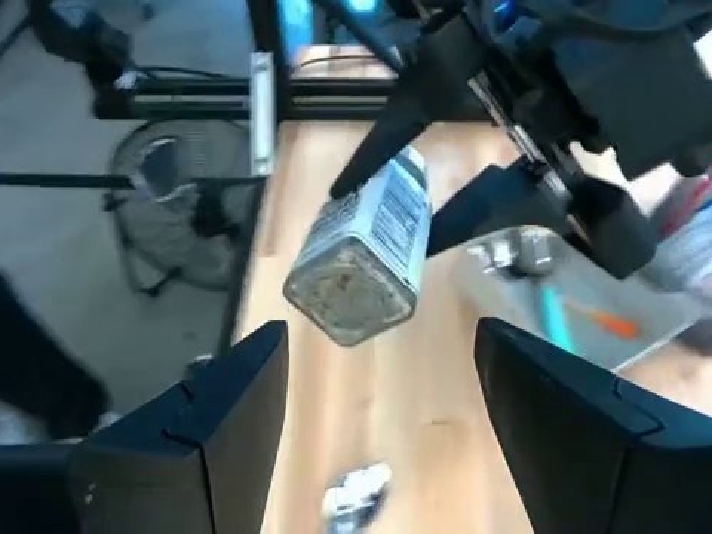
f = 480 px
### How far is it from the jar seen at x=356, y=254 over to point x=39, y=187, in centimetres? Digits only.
199.3

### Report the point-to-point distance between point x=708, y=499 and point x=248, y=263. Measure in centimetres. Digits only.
53.0

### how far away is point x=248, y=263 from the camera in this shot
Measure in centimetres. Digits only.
55.4

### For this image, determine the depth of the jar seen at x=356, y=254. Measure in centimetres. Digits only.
18.3

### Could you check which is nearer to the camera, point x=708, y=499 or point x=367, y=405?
point x=708, y=499

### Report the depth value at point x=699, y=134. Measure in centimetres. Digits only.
16.6

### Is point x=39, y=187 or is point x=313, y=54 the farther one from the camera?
point x=39, y=187

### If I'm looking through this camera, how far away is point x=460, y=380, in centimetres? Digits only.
47.1

